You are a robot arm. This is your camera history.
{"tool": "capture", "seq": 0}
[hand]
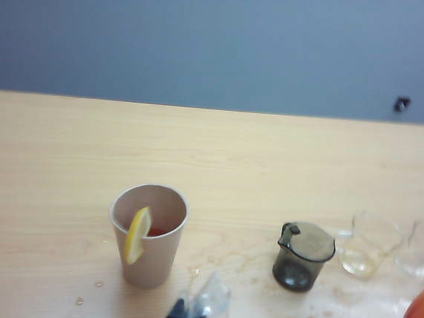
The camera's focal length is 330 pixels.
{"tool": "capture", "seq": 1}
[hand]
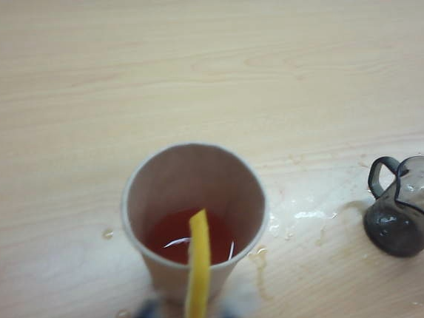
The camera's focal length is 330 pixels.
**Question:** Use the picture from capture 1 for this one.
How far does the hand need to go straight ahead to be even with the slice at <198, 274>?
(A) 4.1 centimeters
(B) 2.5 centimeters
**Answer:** (B) 2.5 centimeters

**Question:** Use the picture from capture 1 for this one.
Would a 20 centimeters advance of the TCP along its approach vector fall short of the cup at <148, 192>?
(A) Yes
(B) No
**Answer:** (B) No

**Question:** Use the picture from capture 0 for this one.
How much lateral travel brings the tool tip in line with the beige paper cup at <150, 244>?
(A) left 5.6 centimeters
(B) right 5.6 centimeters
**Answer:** (A) left 5.6 centimeters

